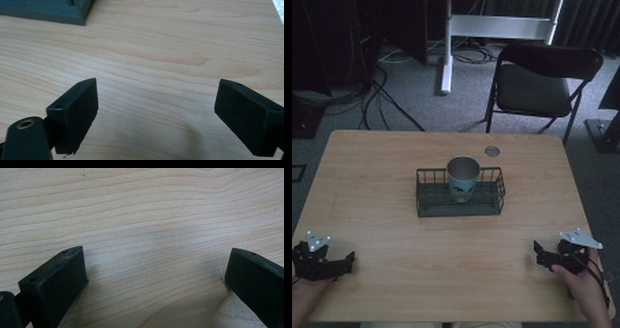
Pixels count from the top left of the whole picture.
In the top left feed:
Q: How far is the wooden table located at column 174, row 50 from where the picture was taken? Use metres.
A: 0.166 meters
Q: Estimate the distance that separates point column 26, row 81 and point column 276, row 24. Use metres.
A: 0.307 meters
Q: distance from camera to point column 26, row 81? Use metres.
A: 0.144 meters
Q: Camera distance of point column 212, row 93? Use metres.
A: 0.135 meters
Q: How far do you reckon the wooden table located at column 174, row 50 is from point column 157, row 31? Use metres.
A: 0.037 meters
Q: Depth reading at point column 262, row 80? Use metres.
A: 0.143 meters
